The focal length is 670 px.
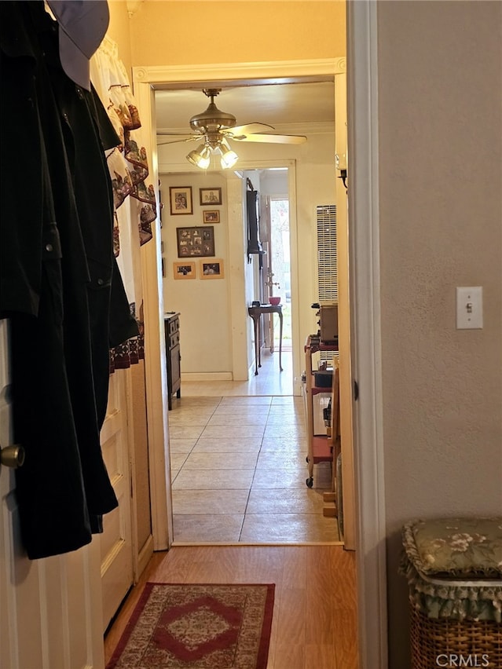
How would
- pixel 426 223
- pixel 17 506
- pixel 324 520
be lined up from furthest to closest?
pixel 324 520 → pixel 426 223 → pixel 17 506

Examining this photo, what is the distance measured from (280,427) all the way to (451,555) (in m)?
3.93

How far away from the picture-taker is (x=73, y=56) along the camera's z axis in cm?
149

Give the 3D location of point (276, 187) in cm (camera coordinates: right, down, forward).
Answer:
(36, -212, 969)

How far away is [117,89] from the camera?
7.24 feet

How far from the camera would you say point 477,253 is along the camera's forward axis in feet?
5.55

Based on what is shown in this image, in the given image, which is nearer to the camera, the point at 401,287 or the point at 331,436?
the point at 401,287

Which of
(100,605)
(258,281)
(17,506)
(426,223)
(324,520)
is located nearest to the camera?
(17,506)

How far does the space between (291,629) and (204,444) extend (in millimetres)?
2589

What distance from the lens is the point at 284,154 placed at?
6.43 m

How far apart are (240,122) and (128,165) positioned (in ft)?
13.4

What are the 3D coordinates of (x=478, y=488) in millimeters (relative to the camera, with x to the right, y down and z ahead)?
(592, 401, 1745)

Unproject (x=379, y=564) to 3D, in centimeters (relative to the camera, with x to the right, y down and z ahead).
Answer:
(34, 61, 177)

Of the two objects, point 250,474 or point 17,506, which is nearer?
point 17,506

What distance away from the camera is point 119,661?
2.23 metres

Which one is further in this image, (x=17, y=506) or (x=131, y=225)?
(x=131, y=225)

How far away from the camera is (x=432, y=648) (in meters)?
1.49

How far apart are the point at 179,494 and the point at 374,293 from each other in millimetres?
2516

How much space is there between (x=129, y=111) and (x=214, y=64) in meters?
0.84

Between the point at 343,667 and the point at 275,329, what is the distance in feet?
28.8

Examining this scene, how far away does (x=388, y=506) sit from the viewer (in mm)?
1767

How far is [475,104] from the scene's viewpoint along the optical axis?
5.44 feet

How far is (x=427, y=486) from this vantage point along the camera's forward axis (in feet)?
5.76
